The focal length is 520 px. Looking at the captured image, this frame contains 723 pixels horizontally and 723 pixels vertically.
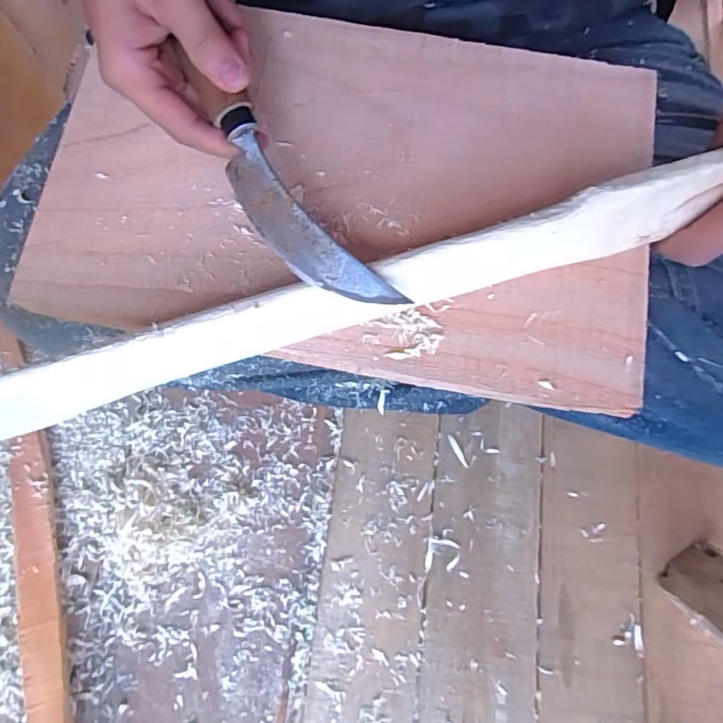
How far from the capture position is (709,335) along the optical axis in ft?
0.949

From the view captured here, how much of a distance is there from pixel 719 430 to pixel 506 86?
224 mm

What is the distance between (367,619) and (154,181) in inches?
14.62

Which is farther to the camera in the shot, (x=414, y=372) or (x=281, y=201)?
(x=414, y=372)

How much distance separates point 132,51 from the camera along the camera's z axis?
0.717 ft

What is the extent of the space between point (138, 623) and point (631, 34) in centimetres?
57.4

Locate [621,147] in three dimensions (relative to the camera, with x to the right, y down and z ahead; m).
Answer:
(0.145, -0.122, 0.297)

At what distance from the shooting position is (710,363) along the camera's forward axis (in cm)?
29.0

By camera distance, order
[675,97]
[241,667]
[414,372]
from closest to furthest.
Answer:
[414,372] → [675,97] → [241,667]

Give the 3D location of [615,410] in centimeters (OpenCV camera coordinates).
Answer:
(12.5, 2.2, 27.9)

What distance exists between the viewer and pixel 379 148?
28.5cm

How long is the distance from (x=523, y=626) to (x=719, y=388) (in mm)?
267

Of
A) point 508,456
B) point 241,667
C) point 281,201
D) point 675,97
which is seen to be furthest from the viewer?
point 508,456

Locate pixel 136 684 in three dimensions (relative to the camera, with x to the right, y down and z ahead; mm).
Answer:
(-177, 248, 421)

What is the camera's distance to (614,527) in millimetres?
489

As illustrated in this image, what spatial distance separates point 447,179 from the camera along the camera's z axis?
286mm

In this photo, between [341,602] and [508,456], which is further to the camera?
[508,456]

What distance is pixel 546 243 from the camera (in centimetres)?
25.4

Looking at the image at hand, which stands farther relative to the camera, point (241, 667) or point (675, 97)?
point (241, 667)

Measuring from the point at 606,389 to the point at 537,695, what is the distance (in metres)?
0.304

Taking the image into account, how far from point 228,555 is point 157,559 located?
0.056 metres

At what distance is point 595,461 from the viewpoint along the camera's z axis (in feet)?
1.629

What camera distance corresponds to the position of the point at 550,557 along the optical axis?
476 millimetres
